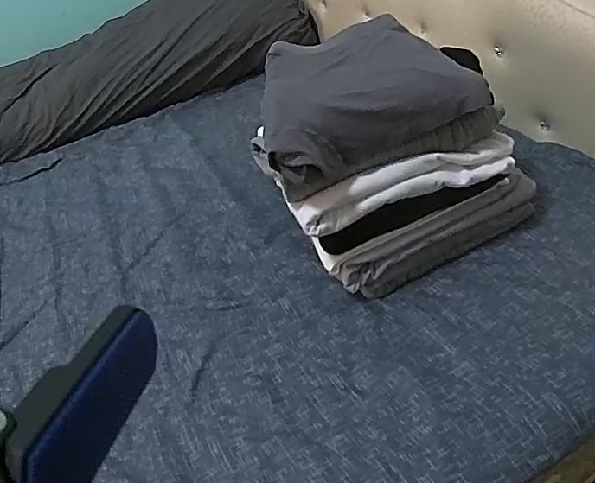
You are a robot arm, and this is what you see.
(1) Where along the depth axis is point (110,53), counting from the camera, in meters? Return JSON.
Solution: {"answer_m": 1.200}
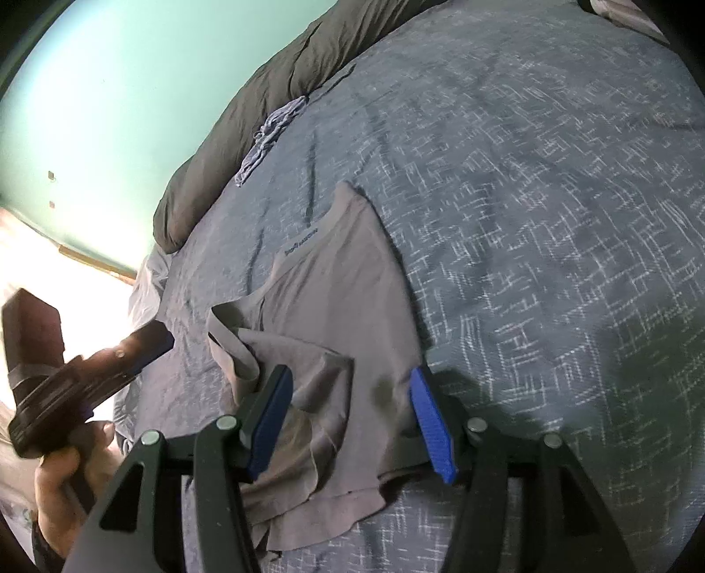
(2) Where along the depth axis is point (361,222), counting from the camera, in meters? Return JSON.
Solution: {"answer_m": 0.213}
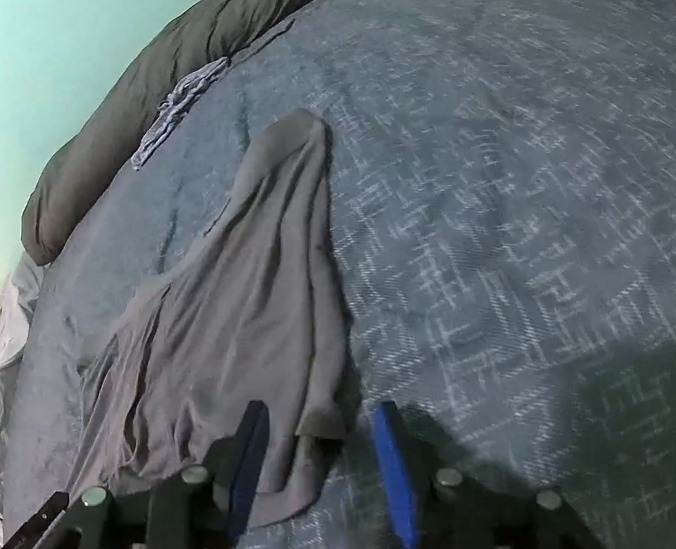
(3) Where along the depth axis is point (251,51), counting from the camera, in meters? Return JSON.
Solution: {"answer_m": 0.603}
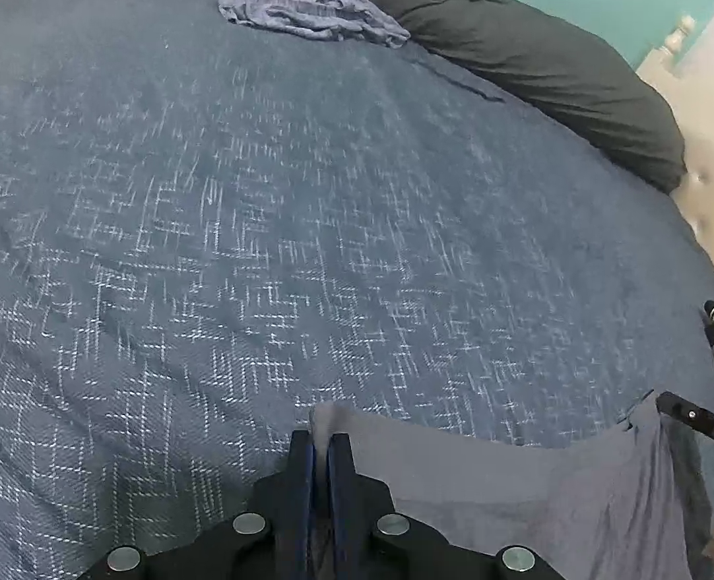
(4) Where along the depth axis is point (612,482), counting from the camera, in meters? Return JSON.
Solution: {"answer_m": 0.205}
